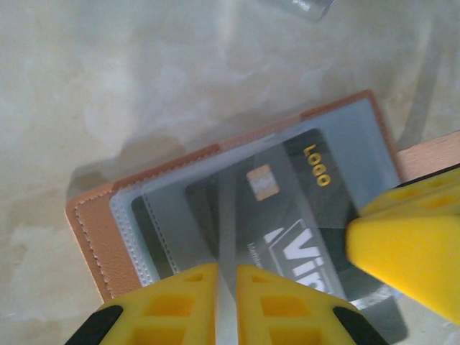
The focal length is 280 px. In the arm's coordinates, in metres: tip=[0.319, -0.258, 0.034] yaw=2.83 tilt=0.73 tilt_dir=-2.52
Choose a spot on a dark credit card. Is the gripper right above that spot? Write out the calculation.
Dark credit card: at (294, 194)
Where the gripper would land: (220, 274)
Error right in the image ≈ 0.027 m
Error up in the image ≈ 0.029 m
Image right, in the arm's axes = (cos(yaw), sin(yaw)) = (cos(2.83), sin(2.83)) = (-0.952, 0.307)
Image up, in the arm's axes = (-sin(yaw), cos(yaw)) = (-0.307, -0.952)
Move = error right × image right + error up × image up = 0.027 × (-0.952, 0.307) + 0.029 × (-0.307, -0.952) = (-0.035, -0.019) m
Goal = tip + move = (0.319, -0.258) + (-0.035, -0.019) = (0.284, -0.277) m
Distance to move = √((-0.035)² + (-0.019)²) = 0.040 m
Lined up (within 0.02 m)? 0.040 ≥ 0.02, so no
